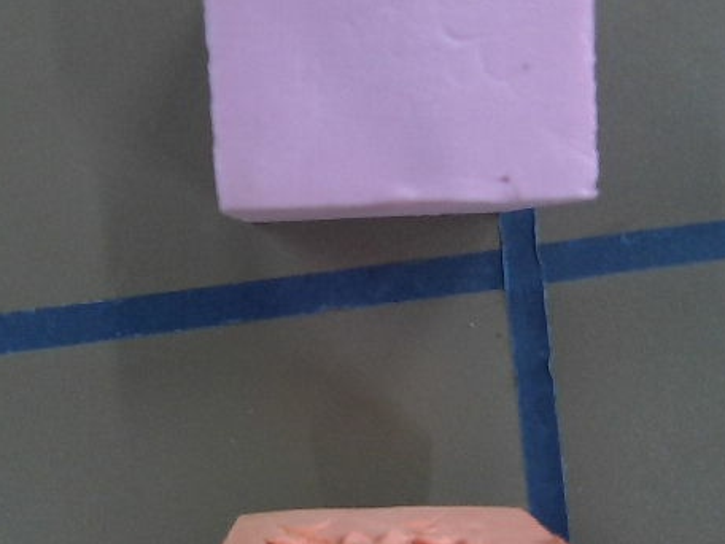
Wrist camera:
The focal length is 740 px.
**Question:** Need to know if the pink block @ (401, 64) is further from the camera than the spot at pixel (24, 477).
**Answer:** no

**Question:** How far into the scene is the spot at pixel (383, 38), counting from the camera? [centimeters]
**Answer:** The spot at pixel (383, 38) sits about 11.9 cm away.

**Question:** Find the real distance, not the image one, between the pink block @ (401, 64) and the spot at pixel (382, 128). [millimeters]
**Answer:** Roughly 10 mm.

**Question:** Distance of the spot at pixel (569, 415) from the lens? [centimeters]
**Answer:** Estimated at 18.5 cm.

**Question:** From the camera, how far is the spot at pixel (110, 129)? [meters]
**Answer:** Looks like 0.173 m.

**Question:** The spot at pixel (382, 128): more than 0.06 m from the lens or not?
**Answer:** yes

